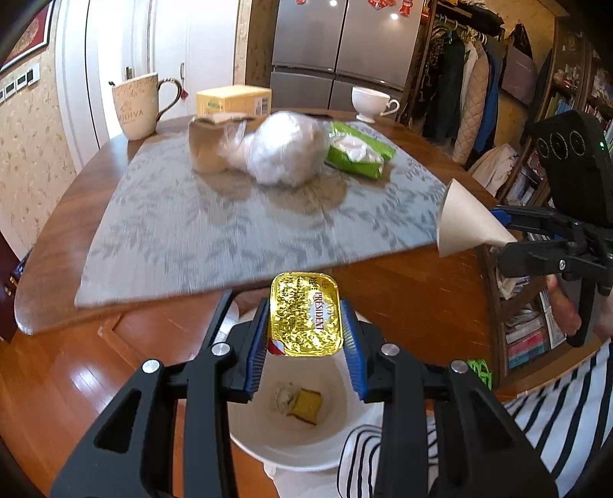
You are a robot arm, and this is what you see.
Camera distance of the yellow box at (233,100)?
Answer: around 226 millimeters
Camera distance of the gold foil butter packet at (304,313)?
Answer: around 103 millimeters
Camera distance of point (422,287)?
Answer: around 163 millimeters
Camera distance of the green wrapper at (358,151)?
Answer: around 238 millimeters
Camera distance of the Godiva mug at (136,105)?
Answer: around 250 millimeters
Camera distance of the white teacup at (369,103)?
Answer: around 400 millimeters
